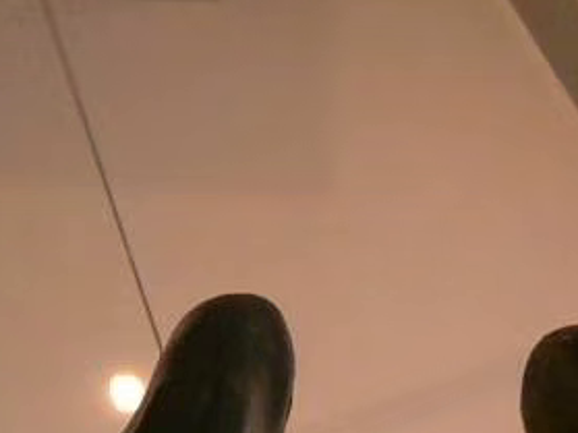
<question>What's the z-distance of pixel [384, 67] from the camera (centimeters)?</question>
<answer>91.4 cm.</answer>
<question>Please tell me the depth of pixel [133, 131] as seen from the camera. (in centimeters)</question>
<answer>87.5 cm.</answer>
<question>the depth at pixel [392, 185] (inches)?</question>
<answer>33.0 in.</answer>
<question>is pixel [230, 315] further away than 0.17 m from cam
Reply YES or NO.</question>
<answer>NO.</answer>
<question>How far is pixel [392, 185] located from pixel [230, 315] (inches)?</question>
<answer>29.9 in.</answer>
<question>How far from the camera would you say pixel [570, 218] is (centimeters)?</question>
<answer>83.3 cm.</answer>
